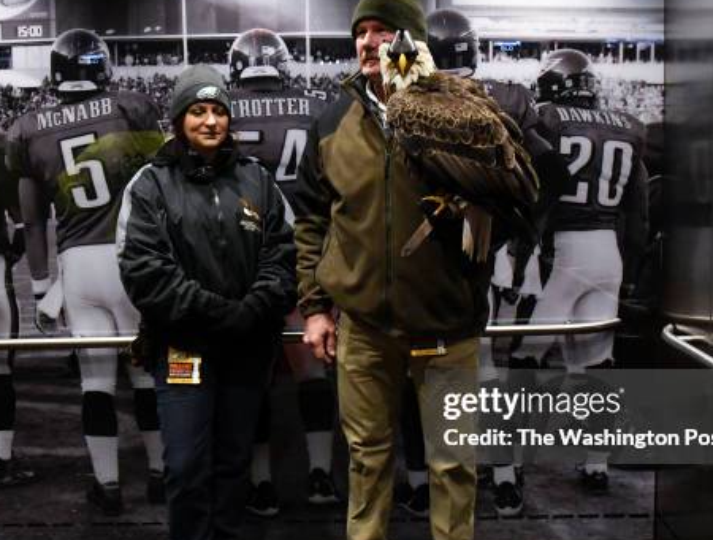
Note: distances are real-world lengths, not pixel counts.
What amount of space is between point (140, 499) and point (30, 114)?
1352mm

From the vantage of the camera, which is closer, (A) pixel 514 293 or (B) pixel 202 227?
(B) pixel 202 227

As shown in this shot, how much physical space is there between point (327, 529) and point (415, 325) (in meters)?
1.09

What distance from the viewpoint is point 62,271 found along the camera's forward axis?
291cm

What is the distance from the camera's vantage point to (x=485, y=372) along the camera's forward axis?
2947 mm

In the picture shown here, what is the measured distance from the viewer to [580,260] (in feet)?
9.71

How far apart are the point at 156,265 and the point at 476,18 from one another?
132 centimetres

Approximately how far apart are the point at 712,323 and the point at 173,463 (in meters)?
1.59

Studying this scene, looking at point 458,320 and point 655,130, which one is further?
point 655,130

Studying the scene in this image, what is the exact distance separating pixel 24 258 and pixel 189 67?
0.85m

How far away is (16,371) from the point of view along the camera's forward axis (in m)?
2.99

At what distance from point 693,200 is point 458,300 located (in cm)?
90

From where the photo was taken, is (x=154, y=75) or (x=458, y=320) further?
(x=154, y=75)

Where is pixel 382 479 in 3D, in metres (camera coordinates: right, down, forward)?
(0.07, 0.59, 2.48)

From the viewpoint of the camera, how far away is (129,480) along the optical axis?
3033 mm

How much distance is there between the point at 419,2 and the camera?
257 centimetres

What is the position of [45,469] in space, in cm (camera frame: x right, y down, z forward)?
(-109, 70, 303)

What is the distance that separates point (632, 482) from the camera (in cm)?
306

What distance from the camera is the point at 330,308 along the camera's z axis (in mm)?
2479

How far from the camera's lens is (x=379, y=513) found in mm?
2501

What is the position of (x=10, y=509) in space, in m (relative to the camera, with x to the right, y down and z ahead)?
(-1.21, 0.83, 3.02)
